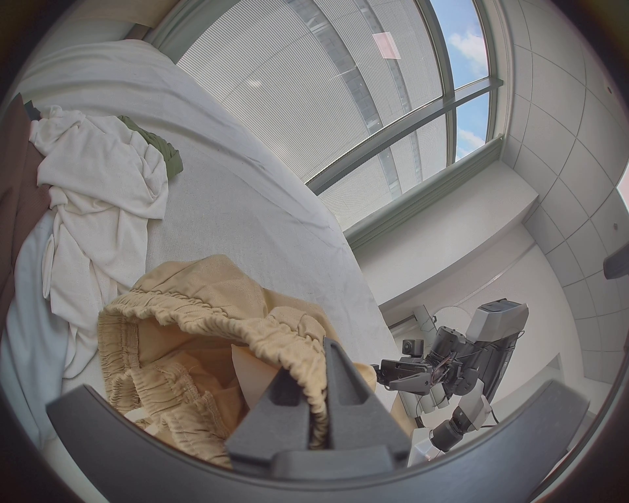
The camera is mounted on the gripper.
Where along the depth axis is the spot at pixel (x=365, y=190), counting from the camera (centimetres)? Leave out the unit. 157.8
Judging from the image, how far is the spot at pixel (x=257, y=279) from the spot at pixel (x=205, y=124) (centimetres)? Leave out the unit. 52.6
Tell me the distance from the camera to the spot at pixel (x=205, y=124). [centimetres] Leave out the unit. 40.4
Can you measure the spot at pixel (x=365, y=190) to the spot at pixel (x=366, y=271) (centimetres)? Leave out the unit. 97.4
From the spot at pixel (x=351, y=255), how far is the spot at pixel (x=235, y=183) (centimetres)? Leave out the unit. 100.9
